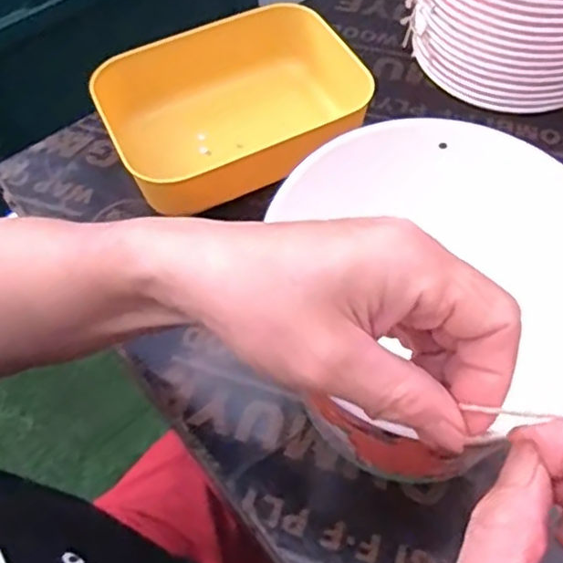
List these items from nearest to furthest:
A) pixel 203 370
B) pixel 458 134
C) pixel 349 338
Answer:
pixel 349 338 < pixel 458 134 < pixel 203 370

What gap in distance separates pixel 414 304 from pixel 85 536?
0.186m

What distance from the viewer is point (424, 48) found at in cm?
53.2

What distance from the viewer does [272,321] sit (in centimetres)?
21.6

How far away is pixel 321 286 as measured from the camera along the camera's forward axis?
0.698 ft

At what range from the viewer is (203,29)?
50.3 centimetres

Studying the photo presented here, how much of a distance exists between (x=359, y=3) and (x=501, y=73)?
18.2 centimetres

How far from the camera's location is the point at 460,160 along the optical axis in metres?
0.320

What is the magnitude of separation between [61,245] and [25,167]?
0.255 meters

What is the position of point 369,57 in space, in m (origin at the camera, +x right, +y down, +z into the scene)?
(0.079, -0.205, 0.564)

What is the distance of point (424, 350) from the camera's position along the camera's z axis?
257 millimetres

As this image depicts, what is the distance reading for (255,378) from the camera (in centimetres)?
40.5

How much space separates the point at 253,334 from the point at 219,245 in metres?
0.038

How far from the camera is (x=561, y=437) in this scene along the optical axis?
220 mm

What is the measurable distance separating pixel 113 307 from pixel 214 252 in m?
0.073

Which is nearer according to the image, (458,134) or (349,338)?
(349,338)

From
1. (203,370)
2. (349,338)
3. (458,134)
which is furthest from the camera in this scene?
(203,370)

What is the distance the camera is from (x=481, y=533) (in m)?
0.220

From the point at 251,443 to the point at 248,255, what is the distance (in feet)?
0.649

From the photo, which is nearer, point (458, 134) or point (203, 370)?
point (458, 134)

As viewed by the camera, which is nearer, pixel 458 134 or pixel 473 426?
pixel 473 426

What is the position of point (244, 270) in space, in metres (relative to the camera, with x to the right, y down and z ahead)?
(-0.013, -0.005, 0.225)

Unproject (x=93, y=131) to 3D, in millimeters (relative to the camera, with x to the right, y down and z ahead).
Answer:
(-157, -128, 528)
